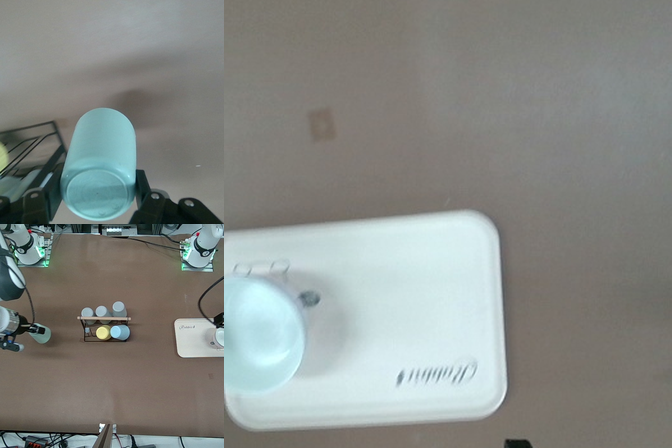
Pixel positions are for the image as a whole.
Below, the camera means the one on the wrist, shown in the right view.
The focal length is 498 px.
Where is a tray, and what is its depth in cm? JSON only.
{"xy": [412, 323], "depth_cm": 52.0}
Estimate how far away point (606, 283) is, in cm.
50.1
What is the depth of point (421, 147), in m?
0.49
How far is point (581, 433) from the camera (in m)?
0.53
